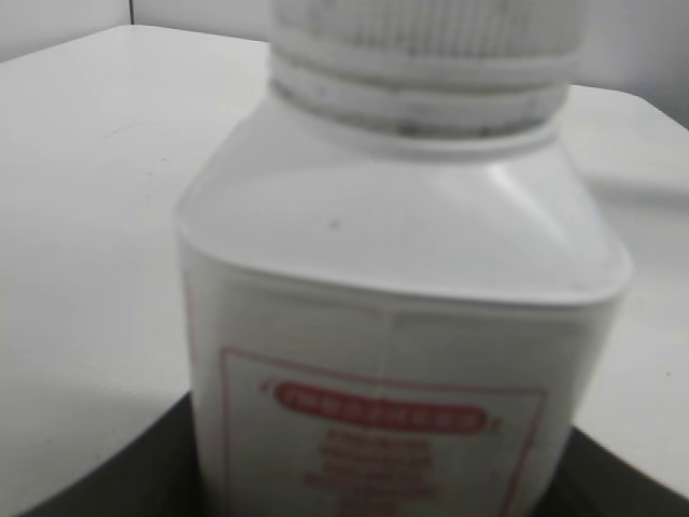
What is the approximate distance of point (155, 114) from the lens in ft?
1.191

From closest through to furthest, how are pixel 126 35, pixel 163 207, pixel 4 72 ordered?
pixel 163 207, pixel 4 72, pixel 126 35

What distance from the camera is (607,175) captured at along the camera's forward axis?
36.7 centimetres

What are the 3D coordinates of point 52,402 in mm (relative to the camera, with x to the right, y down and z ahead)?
(-83, 46, 151)

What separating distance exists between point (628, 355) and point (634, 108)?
0.405m

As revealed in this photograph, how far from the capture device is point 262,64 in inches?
20.28

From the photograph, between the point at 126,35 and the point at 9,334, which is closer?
the point at 9,334

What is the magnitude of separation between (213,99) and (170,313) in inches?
10.02

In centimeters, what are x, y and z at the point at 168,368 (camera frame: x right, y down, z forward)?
(-5.5, 4.0, 16.7)

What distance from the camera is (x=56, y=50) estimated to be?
472 mm

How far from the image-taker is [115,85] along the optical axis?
0.405 metres

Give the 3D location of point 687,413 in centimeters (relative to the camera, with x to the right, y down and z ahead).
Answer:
(11.4, 5.7, 17.8)

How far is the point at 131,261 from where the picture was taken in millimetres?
215

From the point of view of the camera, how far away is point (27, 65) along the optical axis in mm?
425

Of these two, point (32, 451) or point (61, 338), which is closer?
point (32, 451)

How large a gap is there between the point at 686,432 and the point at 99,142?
31.4 centimetres

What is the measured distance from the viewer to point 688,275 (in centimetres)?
26.1

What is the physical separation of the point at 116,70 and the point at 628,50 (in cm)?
51.1

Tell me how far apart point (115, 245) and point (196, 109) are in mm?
184

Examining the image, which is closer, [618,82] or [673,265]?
[673,265]

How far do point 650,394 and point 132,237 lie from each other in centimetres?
20.9

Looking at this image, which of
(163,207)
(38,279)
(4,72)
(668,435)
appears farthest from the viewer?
(4,72)

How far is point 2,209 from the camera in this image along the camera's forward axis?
0.778 feet
